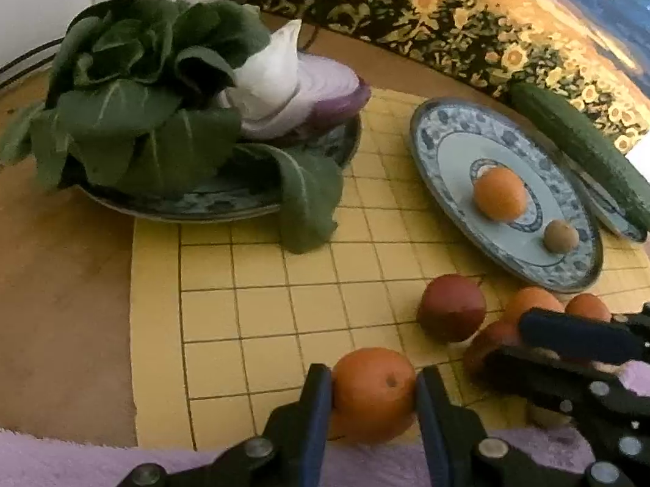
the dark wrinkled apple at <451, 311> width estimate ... 2.9 cm
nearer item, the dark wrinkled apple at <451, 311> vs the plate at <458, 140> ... The dark wrinkled apple
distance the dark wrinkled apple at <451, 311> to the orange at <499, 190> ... 9.3 cm
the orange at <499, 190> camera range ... 20.7 cm
